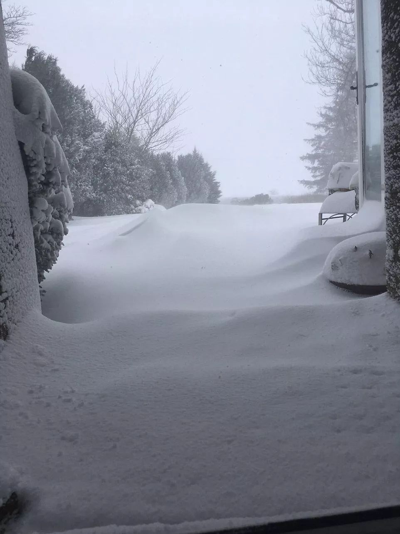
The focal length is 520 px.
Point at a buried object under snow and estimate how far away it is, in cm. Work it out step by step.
Position in the image: (359, 264)
Opposite edges: (330, 281), (386, 247)
Apparent size = √((386 - 330)² + (281 - 247)²) = 66 px
Actual size ≈ 48.0 cm
Distance = focal length · actual size / apparent size = 520 · 48.0 / 66 = 378.2 cm
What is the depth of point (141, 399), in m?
2.725
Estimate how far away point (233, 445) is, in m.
2.579
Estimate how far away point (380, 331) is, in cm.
297.7
